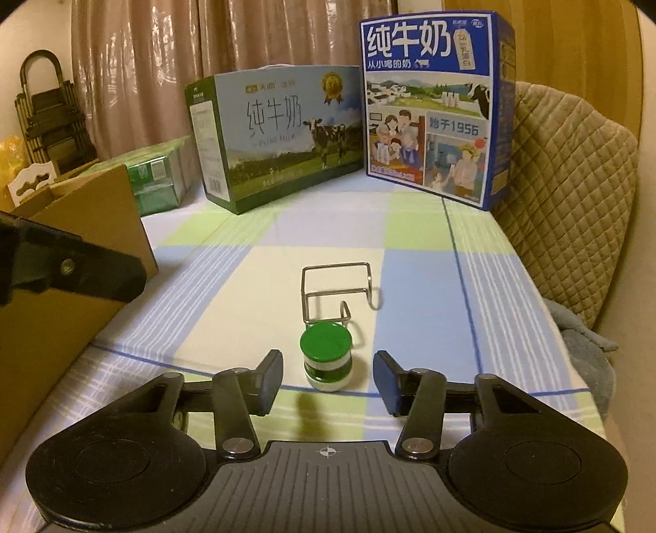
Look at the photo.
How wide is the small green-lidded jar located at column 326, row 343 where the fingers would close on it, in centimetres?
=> 2.7 centimetres
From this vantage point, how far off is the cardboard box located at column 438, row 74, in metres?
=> The cardboard box located at column 438, row 74 sits about 0.321 metres away.
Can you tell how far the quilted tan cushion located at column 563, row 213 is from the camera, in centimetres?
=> About 44.2 centimetres.
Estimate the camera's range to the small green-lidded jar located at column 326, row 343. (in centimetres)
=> About 17.4 centimetres.
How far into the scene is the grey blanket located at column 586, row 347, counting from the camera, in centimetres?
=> About 42.2 centimetres.
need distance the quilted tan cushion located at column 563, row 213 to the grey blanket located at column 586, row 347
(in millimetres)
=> My estimate is 258 millimetres.
